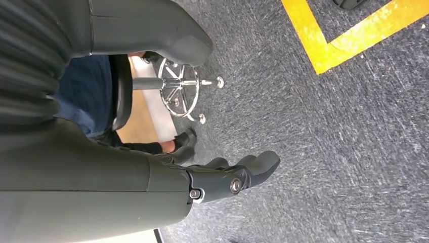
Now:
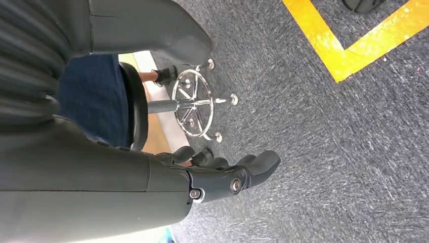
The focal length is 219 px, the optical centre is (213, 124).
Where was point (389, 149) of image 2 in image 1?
[356, 140]
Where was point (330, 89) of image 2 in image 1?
[311, 81]
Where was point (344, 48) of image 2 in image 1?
[327, 42]
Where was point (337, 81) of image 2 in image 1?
[318, 73]
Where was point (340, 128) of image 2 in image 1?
[316, 118]
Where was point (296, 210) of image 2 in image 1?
[270, 192]
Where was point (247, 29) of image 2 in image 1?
[238, 12]
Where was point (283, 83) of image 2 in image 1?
[268, 70]
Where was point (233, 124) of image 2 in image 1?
[217, 106]
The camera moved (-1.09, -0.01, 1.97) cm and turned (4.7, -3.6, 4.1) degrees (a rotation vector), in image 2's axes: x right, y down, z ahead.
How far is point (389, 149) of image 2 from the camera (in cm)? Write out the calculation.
Match in image 1: (356, 140)
Lens distortion: small
Corrected for the turn = (356, 140) rotated by (-4.7, 3.6, -4.1) degrees = (379, 148)
Disparity in x = 379 − 389 = -10 px
Pixels from centre = 379 − 213 = 166 px
Depth = (focal length × move right − pixels from centre × move ahead) ÷ disparity = (219 × (-1.09) − 166 × 1.97) ÷ (-10) = (-238.71 − 327.02) ÷ (-10) = -565.73 ÷ (-10) = 56.6 cm
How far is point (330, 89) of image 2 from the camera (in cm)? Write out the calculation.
Match in image 1: (311, 81)
Lens distortion: small
Corrected for the turn = (311, 81) rotated by (-4.7, 3.6, -4.1) degrees = (324, 91)
Disparity in x = 324 − 330 = -6 px, too small to triangulate
Estimated depth ≈ 64.8 cm
